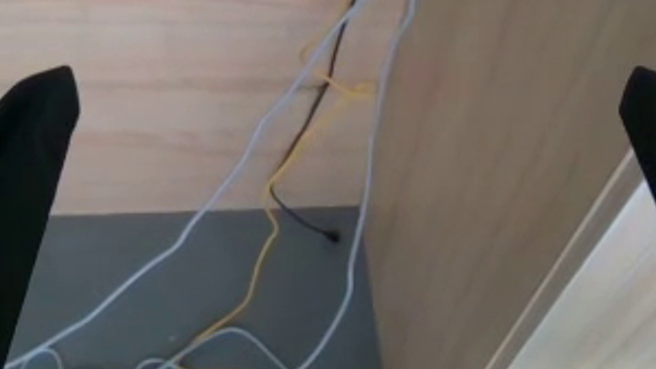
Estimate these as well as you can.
(1) Is distance camera to the point at x=387, y=38 smaller than 70 inches?
Solution: Yes.
(2) the point at x=507, y=163 vs the point at x=376, y=282, which is further away
Tell me briefly.
Solution: Probably the point at x=376, y=282.
(3) From the camera, how far is the point at x=582, y=132? [inches] Tell me briefly.
Solution: It's 19.6 inches away.
(4) whether the point at x=132, y=350 is farther from the viewer than the point at x=477, y=240
Solution: Yes.
